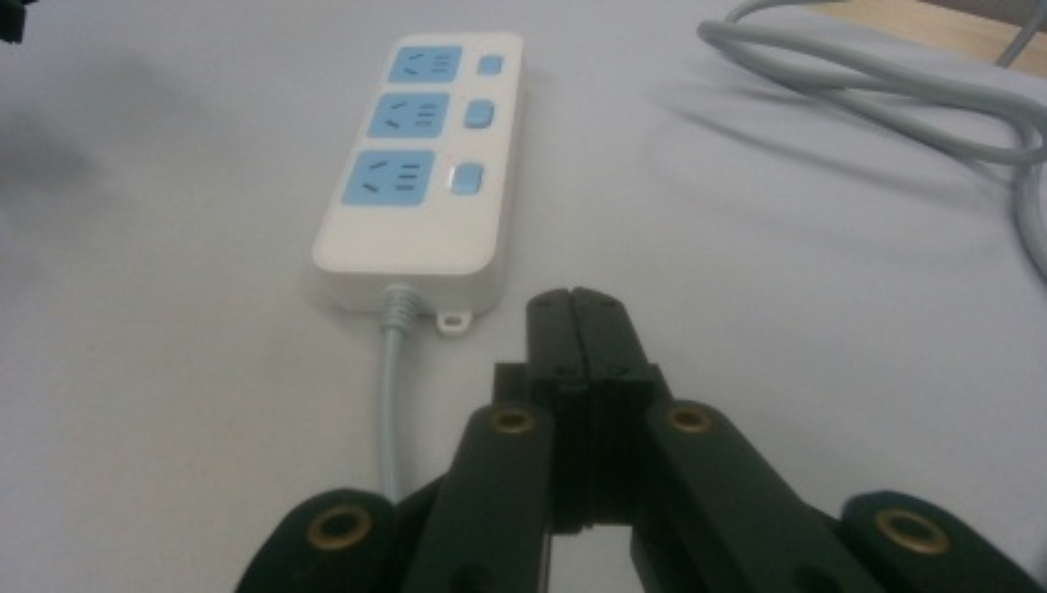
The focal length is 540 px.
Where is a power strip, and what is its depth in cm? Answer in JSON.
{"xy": [413, 228], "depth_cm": 20.7}
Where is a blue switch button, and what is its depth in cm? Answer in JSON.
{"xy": [467, 179], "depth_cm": 22.2}
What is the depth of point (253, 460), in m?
0.187
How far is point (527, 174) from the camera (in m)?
0.264
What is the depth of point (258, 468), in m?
0.185
